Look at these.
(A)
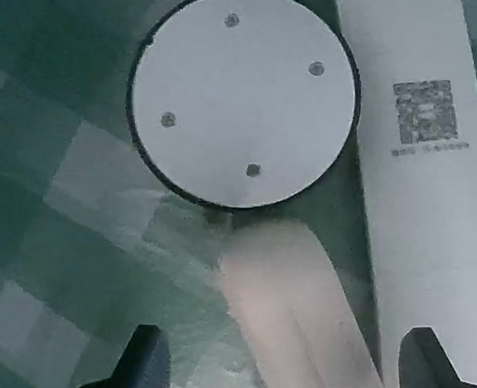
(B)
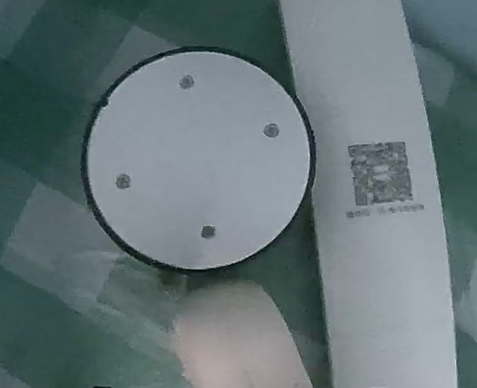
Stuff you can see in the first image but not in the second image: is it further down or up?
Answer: down
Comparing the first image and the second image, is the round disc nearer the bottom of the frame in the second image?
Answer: yes
